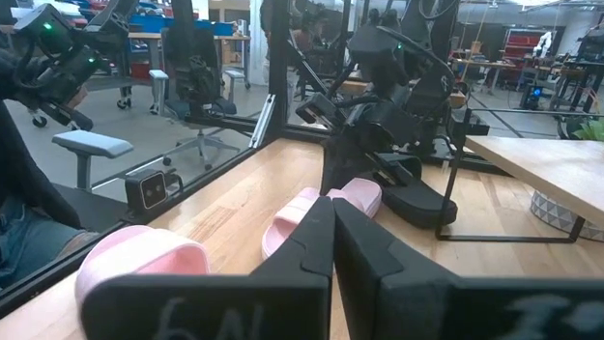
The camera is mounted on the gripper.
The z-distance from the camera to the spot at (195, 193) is 0.498 m.
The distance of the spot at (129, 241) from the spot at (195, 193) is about 0.210 m.
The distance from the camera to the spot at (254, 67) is 4.372 m.
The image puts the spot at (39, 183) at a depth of 0.645 m.
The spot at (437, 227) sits 0.439 m from the camera.
